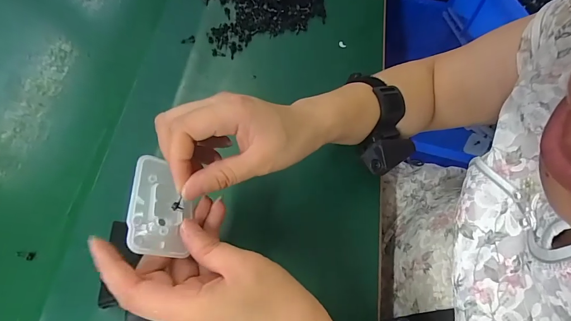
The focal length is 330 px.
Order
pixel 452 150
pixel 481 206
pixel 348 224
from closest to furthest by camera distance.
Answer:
1. pixel 481 206
2. pixel 348 224
3. pixel 452 150

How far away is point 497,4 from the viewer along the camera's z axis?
22.61 inches

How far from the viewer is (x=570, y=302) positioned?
0.168 meters

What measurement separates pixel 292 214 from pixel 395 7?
583mm

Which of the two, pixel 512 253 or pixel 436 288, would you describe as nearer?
pixel 512 253

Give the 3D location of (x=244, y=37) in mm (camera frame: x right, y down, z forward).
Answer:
(-53, -160, 439)

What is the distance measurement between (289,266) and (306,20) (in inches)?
12.74

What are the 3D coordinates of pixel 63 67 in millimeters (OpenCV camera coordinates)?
(-264, -110, 418)

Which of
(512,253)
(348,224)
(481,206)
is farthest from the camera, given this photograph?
(348,224)

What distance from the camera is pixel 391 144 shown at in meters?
0.320

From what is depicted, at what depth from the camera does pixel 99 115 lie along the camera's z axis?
0.403 metres

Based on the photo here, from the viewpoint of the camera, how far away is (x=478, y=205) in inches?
10.17

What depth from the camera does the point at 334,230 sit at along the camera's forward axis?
0.322 metres

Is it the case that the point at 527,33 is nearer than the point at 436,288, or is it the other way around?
the point at 527,33

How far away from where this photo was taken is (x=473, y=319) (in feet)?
0.743

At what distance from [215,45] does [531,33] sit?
1.112 feet

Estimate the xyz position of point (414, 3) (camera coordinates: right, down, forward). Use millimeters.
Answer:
(279, -338, 701)

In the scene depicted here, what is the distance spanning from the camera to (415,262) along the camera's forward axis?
0.366 metres

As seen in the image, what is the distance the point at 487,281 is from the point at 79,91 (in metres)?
0.464

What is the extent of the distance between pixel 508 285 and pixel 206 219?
0.222 m

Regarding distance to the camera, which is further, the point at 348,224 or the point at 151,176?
the point at 348,224

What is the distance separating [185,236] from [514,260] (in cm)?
23.5

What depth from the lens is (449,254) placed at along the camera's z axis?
0.336 m
